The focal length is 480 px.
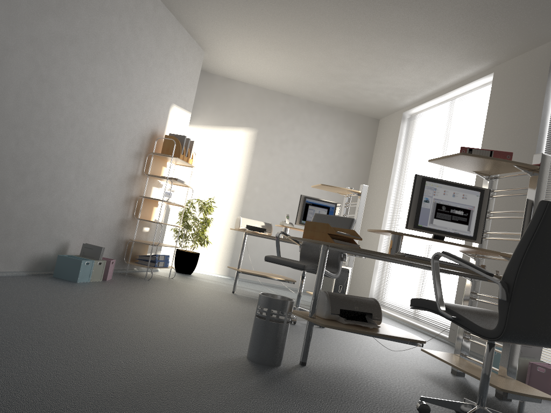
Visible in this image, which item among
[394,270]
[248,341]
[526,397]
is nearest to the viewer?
[526,397]

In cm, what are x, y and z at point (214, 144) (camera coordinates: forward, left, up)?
(723, 92, 93)

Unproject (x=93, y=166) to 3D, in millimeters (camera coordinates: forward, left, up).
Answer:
(4562, 1741, 383)

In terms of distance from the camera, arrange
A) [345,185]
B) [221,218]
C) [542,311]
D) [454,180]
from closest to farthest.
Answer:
1. [542,311]
2. [454,180]
3. [221,218]
4. [345,185]

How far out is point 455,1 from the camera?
4079mm

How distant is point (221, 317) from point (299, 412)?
6.23 feet

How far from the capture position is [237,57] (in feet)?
20.9

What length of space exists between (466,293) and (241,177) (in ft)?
14.5

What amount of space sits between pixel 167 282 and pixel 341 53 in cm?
331

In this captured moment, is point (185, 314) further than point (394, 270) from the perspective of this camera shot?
No

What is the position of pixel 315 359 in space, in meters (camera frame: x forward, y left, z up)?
(3.00, -0.25, -0.96)

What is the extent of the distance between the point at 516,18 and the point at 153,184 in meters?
4.14

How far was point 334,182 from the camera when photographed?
7659 millimetres

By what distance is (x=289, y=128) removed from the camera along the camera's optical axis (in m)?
7.51

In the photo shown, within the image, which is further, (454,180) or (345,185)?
(345,185)

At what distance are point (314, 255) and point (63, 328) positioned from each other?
2.59 m

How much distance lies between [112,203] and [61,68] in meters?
1.53

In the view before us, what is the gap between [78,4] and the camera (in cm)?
399

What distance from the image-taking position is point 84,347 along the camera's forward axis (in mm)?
2280

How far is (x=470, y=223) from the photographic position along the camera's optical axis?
3.18 meters

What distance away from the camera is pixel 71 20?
395cm

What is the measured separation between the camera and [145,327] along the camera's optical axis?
295 cm

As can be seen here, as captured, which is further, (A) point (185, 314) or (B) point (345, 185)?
(B) point (345, 185)
